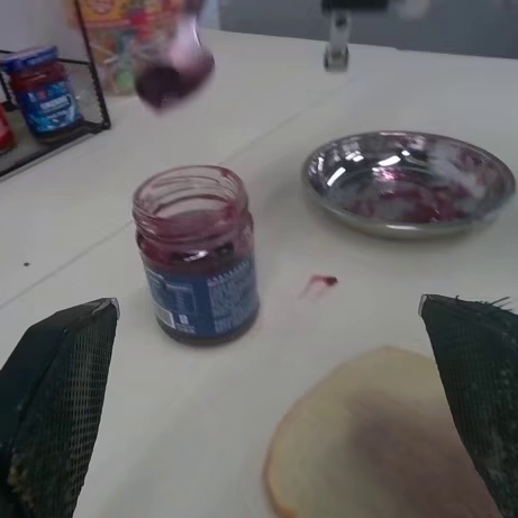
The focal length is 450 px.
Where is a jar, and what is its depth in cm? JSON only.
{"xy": [197, 271], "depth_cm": 20.0}
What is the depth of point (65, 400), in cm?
7.1
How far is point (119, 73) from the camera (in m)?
0.542
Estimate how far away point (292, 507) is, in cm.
15.8
